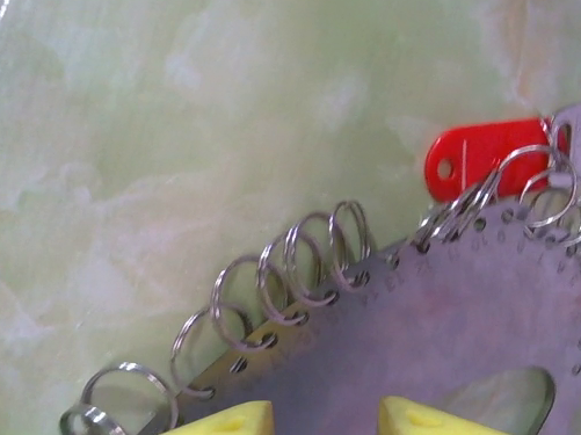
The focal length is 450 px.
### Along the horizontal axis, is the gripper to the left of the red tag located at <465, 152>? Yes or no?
yes

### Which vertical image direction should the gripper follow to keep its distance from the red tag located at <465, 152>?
down

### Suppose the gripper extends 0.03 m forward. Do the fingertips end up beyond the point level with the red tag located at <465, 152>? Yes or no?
no

